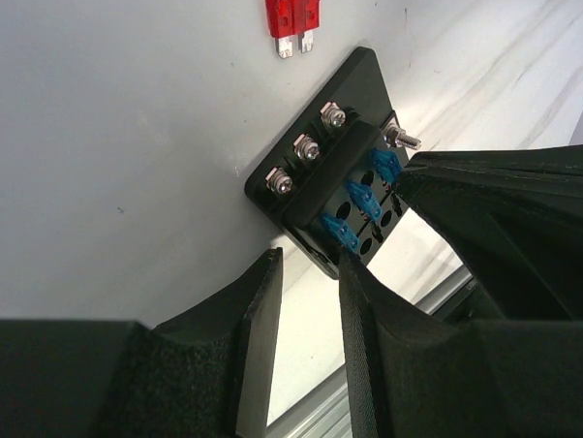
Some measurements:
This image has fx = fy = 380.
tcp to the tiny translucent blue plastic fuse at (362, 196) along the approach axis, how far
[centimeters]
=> 0.7cm
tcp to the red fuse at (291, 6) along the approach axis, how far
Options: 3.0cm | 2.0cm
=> 3.0cm
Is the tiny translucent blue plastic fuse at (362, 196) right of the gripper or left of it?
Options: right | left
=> right
